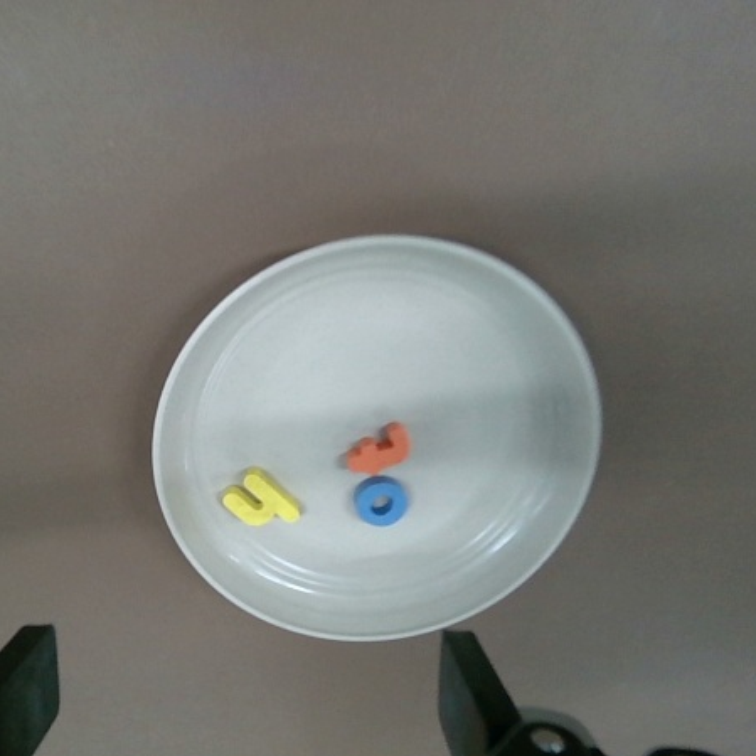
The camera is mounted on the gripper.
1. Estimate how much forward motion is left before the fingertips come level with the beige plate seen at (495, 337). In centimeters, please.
13.2 cm.
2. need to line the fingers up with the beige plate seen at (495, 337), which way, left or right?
Right.
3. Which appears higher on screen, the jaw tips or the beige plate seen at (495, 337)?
The beige plate seen at (495, 337).
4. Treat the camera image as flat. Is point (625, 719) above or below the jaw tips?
Below.
